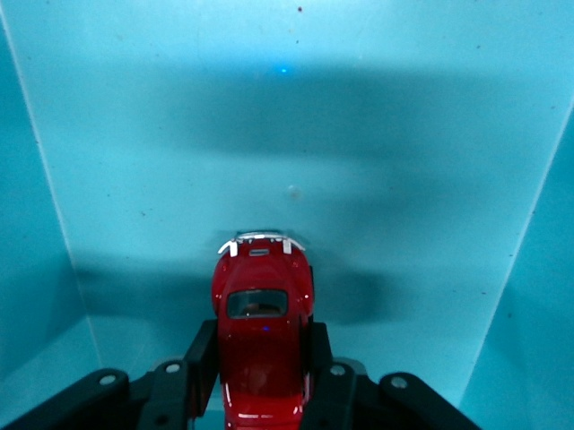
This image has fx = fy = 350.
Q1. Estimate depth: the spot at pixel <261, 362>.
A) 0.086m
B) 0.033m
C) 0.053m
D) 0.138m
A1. D) 0.138m

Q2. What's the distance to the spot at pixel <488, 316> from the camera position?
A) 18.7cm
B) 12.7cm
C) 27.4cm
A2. A) 18.7cm

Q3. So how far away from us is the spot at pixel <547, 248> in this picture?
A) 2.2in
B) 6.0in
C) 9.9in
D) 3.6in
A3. B) 6.0in

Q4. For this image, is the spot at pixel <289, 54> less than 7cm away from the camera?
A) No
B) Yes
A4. A) No

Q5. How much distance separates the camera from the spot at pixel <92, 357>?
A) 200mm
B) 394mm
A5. A) 200mm

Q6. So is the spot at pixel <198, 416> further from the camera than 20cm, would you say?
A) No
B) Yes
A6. A) No

